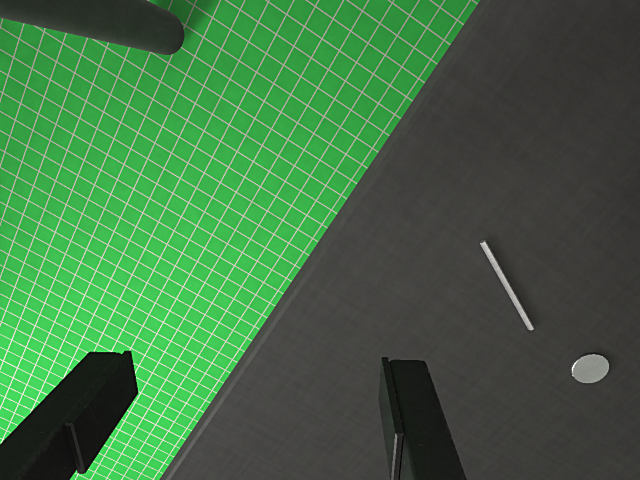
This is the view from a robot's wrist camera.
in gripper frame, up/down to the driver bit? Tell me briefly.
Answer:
Target offset 3 mm up.
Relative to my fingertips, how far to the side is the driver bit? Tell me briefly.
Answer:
112 mm to the right.
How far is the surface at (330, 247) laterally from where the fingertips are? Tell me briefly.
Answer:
For the surface at (330, 247): 25 mm to the right.
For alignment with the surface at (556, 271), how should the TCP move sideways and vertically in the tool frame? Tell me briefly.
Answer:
Roughly 136 mm to the right and 9 mm up.
